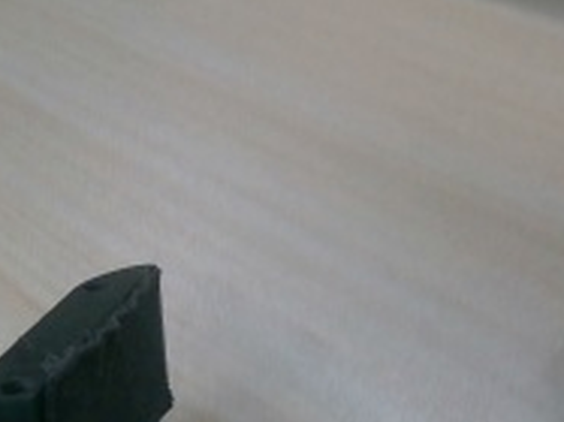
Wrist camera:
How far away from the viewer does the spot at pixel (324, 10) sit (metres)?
Looks like 0.17 metres.
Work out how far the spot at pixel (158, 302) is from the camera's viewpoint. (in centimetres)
The camera is 9 centimetres from the spot at pixel (158, 302).
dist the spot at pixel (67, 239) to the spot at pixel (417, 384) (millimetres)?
I'd say 76 millimetres.
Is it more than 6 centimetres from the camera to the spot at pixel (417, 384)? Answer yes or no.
yes
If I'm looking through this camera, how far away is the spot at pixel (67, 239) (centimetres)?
About 14 centimetres from the camera.
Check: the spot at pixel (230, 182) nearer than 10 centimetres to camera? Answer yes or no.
no
